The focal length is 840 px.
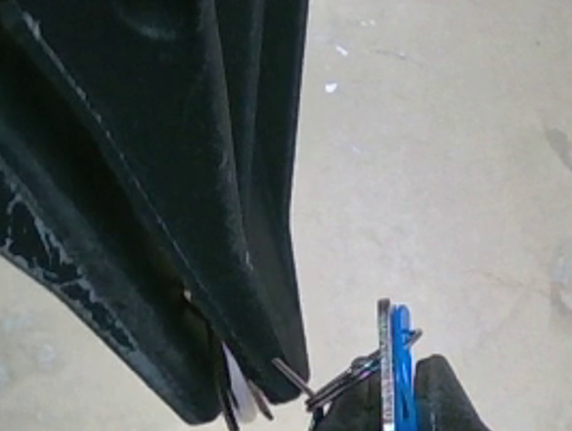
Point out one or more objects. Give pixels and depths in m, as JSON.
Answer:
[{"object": "blue-tagged key", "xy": [395, 344], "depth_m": 0.120}]

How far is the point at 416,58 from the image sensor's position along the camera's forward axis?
0.490 metres

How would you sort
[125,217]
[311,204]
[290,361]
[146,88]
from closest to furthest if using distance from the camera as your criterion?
[146,88] < [125,217] < [290,361] < [311,204]

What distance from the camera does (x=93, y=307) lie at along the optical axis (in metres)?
0.114

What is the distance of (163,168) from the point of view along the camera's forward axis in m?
0.098

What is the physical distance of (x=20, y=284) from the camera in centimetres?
44.1

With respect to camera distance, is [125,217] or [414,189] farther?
[414,189]

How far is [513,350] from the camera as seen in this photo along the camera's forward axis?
1.660 ft

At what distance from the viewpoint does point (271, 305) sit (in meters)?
0.125

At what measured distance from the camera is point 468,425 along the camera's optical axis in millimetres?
103

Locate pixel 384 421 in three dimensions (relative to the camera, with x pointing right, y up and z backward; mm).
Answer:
(13, -26, -106)

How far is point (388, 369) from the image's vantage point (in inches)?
4.77

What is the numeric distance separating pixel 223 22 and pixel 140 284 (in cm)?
3.7

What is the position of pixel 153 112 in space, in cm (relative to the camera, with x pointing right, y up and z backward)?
(-1.3, 1.1, -9.2)

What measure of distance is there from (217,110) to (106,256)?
2.7cm

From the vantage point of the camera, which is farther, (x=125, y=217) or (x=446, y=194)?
(x=446, y=194)

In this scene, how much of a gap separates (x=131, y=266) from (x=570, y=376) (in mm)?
461

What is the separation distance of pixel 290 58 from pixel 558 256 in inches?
16.22
